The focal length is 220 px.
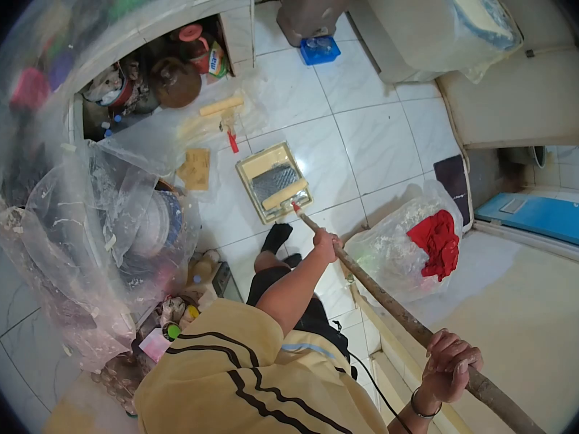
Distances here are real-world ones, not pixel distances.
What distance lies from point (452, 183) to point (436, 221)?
66.9 cm

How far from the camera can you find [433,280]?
2.772ft

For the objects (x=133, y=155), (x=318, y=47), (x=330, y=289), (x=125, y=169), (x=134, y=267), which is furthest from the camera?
(x=330, y=289)

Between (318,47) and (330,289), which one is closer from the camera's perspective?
(318,47)

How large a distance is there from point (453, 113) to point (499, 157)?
0.874 meters

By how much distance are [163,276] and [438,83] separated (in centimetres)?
198.6

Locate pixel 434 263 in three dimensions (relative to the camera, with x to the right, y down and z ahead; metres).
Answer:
(0.632, 0.203, 0.812)

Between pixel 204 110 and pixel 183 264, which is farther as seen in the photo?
pixel 204 110

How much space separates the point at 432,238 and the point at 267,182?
0.835 metres

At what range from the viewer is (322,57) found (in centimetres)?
102.3

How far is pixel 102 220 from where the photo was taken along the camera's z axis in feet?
1.882

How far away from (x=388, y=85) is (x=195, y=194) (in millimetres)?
1307

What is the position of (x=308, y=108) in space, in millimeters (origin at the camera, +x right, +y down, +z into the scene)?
(103, -592, 1113)

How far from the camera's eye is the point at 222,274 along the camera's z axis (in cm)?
101.2

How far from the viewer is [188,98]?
0.946 metres

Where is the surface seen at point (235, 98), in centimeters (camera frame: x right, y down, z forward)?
(-28.4, -62.0, 102.5)

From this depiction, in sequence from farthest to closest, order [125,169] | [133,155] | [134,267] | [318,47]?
[318,47] → [125,169] → [133,155] → [134,267]

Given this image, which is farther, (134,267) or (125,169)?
(125,169)

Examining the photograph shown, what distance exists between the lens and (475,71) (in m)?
0.655

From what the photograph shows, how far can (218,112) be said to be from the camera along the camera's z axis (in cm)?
106.2

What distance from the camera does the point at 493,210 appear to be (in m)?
1.218

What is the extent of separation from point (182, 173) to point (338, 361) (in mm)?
1101

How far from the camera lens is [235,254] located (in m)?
1.162
